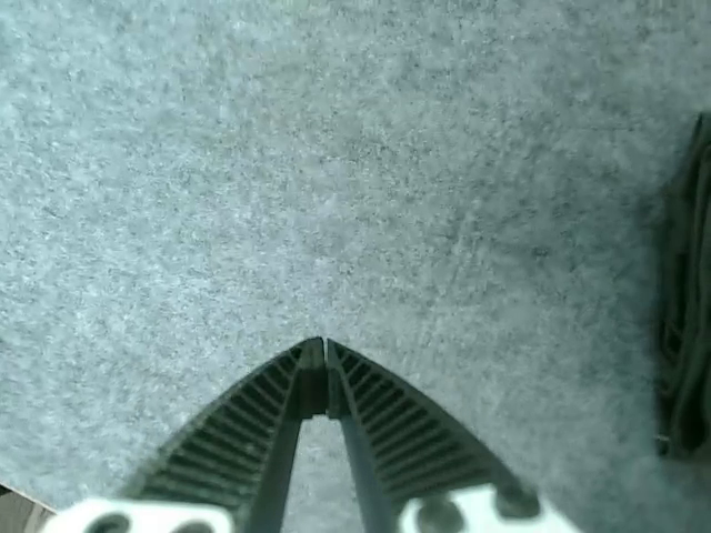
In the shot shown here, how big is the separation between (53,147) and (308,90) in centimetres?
14.8

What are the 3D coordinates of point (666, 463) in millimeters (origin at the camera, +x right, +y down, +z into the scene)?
(155, 97, 249)

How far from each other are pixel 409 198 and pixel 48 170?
0.666 feet

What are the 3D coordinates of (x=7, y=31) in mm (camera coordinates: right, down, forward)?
(-197, -134, 282)

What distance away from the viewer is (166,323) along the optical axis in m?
0.28

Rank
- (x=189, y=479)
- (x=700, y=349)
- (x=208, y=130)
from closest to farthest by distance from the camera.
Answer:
(x=189, y=479), (x=700, y=349), (x=208, y=130)

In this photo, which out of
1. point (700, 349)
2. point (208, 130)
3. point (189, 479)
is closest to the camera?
point (189, 479)

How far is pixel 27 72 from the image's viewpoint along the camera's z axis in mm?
282

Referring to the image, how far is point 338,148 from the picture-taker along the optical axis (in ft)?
0.86

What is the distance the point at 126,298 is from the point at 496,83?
22.8 centimetres

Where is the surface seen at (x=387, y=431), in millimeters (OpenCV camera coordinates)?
(7, 32, 99)

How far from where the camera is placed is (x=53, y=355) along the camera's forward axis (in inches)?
11.28

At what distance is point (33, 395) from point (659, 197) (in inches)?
13.84

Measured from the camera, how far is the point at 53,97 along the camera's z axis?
0.28m

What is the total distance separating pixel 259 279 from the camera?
0.889ft

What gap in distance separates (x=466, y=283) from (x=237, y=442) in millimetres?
182

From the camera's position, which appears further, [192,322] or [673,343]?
[192,322]

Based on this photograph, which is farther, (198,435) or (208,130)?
(208,130)

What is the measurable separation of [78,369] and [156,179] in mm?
116

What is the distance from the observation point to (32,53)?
0.28m

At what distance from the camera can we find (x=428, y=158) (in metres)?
0.26

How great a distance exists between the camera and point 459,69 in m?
0.25
